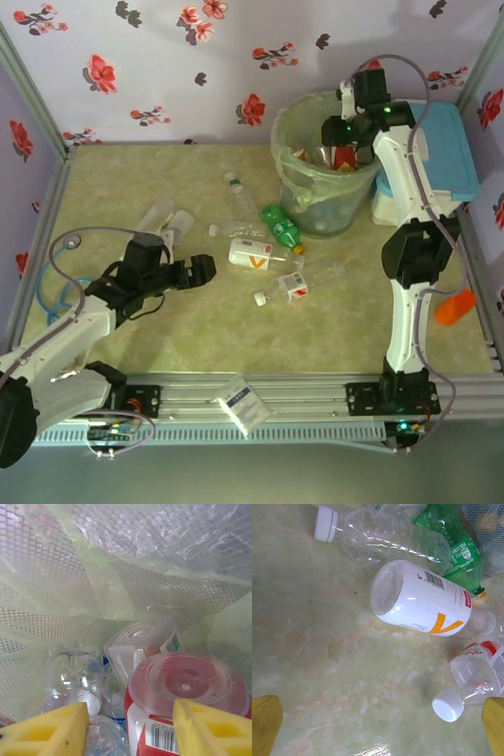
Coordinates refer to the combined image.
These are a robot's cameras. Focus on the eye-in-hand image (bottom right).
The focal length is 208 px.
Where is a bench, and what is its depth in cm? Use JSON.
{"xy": [289, 634], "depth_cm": 18.9}
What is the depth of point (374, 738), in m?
0.213
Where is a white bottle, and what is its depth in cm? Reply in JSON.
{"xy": [421, 600], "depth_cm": 19.7}
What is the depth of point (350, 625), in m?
0.224
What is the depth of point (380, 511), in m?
0.234
